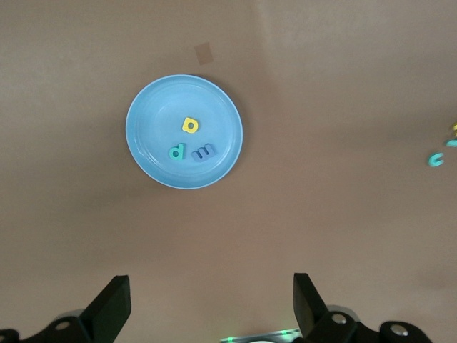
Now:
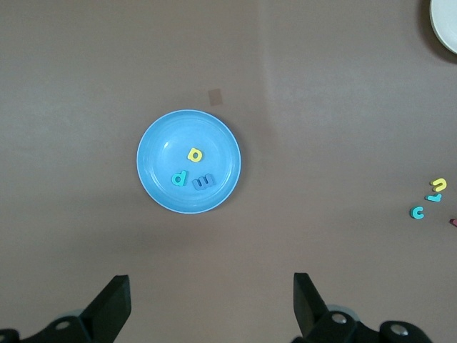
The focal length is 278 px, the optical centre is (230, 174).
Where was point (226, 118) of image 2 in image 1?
[219, 79]
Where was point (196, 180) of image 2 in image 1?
[196, 152]
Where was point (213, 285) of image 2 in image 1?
[226, 251]
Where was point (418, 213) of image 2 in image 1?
[436, 160]
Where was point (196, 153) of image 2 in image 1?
[191, 123]
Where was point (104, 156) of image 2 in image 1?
[90, 137]
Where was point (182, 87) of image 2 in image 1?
[163, 46]
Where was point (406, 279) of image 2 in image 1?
[419, 225]
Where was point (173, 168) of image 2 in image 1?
[168, 142]
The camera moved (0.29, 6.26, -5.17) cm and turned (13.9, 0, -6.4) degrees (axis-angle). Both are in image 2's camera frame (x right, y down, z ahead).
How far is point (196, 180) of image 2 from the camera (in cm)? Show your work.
Same point in image 1: (196, 152)
Lens distortion: small
Without the rotation = (196, 152) rotated by (-13.9, 0, 6.4) degrees = (195, 216)
Shift in y = 216 − 180 = 36 px
Pixels from centre = 216 − 174 = 42 px
Depth = (focal length × move down − pixels from centre × move ahead) / shift = (278 × 6.26 − 42 × (-5.17)) / 36 = (1740.28 − (-217.14)) / 36 = 1957.42 / 36 = 54.4 cm
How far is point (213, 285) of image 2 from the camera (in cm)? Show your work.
Same point in image 1: (226, 251)
Lens distortion: small
Without the rotation = (226, 251) rotated by (-13.9, 0, 6.4) degrees = (212, 329)
Shift in y = 329 − 285 = 44 px
Pixels from centre = 329 − 174 = 155 px
Depth = (focal length × move down − pixels from centre × move ahead) / shift = (278 × 6.26 − 155 × (-5.17)) / 44 = (1740.28 − (-801.35)) / 44 = 2541.63 / 44 = 57.8 cm
